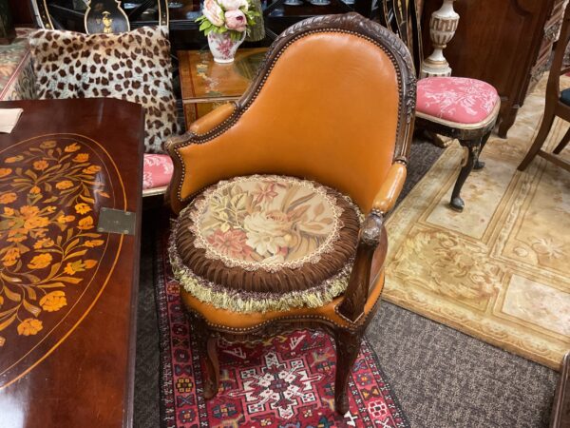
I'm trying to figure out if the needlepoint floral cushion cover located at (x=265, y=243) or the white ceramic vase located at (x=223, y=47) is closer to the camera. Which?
the needlepoint floral cushion cover
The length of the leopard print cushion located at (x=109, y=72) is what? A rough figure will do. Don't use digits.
forty-five centimetres
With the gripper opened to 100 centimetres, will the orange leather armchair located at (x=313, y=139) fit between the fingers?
yes
